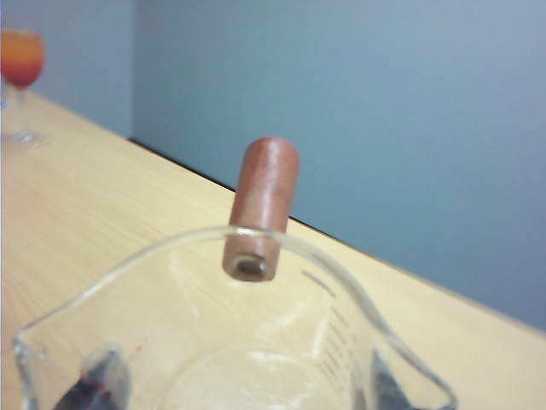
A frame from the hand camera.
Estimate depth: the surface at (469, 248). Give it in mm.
1531mm
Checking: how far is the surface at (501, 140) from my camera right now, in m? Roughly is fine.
1.35m
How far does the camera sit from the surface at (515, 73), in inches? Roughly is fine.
50in
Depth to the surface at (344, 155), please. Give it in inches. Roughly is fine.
67in
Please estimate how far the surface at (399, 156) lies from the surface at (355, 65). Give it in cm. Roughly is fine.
41cm
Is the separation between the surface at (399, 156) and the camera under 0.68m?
no
